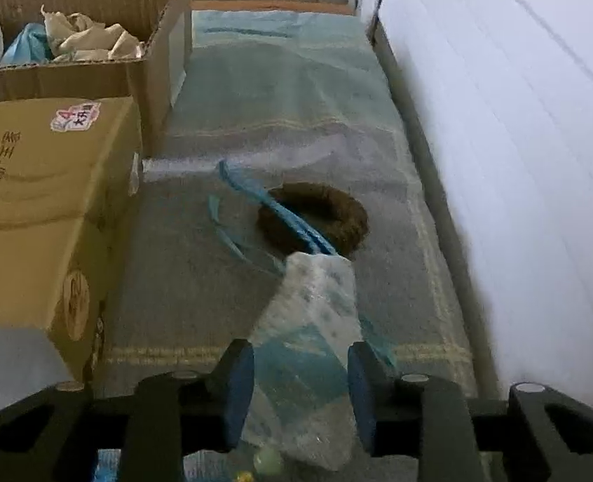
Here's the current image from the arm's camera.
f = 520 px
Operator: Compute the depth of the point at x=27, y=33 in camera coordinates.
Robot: 32.1 centimetres from the camera.
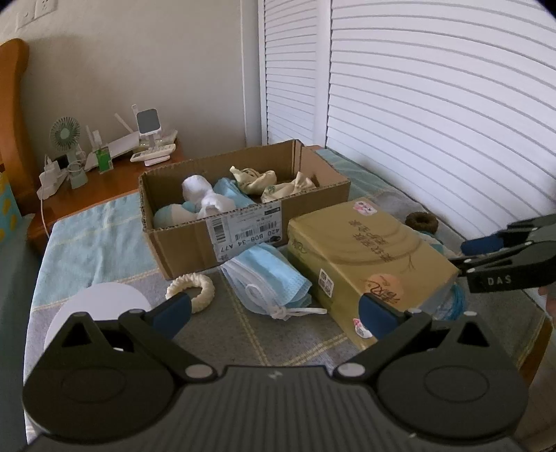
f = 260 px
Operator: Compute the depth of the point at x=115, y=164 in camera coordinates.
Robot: 67.2 centimetres from the camera.
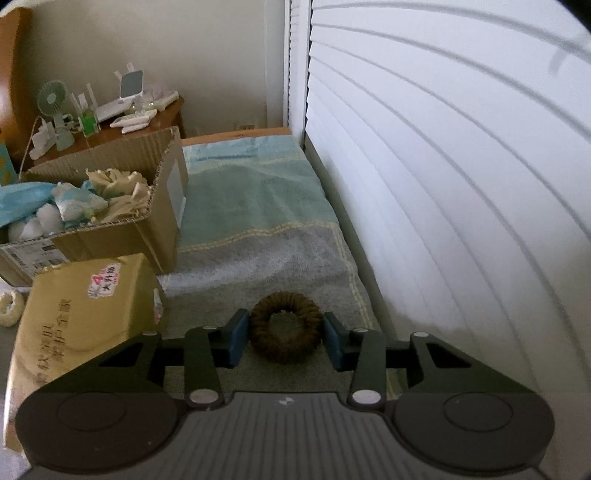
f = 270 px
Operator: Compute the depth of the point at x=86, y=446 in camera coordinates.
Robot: 3.2 centimetres from the camera.
